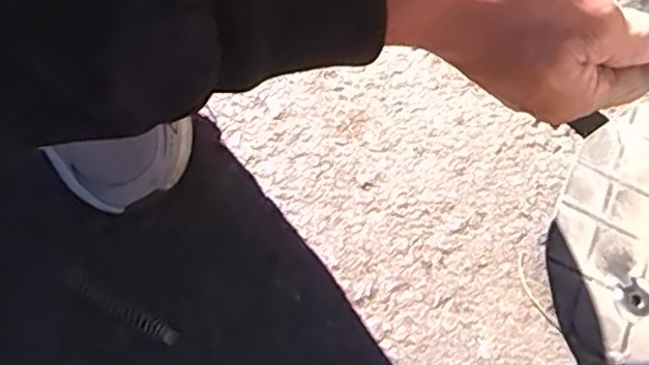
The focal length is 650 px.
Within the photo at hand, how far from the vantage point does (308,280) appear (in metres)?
0.483

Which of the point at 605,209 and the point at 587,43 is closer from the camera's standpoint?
the point at 605,209

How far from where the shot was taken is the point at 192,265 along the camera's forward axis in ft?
1.601

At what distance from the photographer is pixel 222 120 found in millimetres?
553

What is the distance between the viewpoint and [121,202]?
48.7cm

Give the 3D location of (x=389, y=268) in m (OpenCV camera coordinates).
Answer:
(0.049, 0.064, 0.486)

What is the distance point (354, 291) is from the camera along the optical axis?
0.479 meters

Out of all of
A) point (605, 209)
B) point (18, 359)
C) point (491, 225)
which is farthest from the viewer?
point (491, 225)

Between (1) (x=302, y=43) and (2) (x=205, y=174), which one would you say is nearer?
(1) (x=302, y=43)

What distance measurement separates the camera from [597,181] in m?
0.230

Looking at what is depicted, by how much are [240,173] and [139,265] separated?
106 mm

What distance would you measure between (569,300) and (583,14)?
0.125 meters

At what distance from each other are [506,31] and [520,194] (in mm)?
264

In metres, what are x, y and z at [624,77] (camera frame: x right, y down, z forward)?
(0.141, -0.050, 0.307)

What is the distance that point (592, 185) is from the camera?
9.05 inches

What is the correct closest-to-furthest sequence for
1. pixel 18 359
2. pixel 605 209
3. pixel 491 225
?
pixel 605 209 < pixel 18 359 < pixel 491 225

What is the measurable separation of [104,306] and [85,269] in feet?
0.104

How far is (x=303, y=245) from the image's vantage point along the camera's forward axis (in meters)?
0.497

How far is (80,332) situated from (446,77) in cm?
35.8

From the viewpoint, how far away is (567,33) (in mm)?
271

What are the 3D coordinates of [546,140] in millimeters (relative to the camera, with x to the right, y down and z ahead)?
(181, -35, 535)

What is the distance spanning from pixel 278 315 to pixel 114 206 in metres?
0.148

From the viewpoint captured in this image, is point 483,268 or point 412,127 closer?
point 483,268
